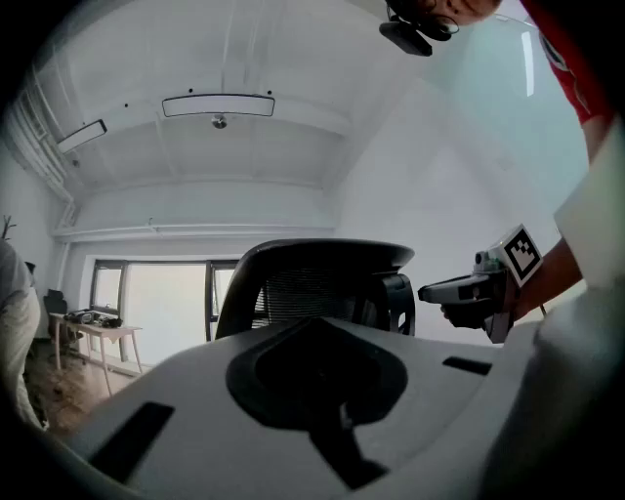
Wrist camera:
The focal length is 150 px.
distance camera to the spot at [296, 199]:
2.53 m
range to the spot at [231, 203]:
2.16 m
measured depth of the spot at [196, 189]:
2.07 m
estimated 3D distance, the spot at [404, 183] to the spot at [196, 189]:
2.98 m
